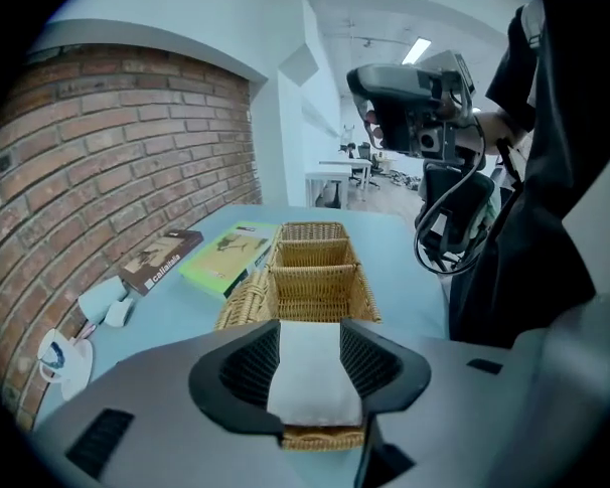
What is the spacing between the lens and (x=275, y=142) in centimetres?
81.2

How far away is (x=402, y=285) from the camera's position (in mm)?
265

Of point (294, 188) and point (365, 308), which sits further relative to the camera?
point (294, 188)

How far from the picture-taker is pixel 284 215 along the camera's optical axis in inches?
21.77

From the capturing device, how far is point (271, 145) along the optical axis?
32.62 inches

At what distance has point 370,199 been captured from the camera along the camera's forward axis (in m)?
2.746

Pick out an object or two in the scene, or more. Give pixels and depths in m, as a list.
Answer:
- holder (313, 288): 0.221 m

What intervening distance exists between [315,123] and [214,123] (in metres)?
2.111

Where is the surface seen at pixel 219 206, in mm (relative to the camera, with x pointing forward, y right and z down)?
(683, -415, -183)

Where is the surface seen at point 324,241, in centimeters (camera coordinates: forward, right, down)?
(24.7, 3.2, -0.3)

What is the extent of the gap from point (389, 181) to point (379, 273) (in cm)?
487.6

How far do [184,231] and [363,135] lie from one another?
5.994m

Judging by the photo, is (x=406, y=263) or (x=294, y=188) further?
(x=294, y=188)

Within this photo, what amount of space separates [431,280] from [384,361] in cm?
30.9

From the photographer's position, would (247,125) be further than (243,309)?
Yes

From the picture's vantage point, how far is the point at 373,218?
50.8 cm

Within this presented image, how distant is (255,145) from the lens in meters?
0.842

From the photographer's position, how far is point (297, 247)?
0.254m
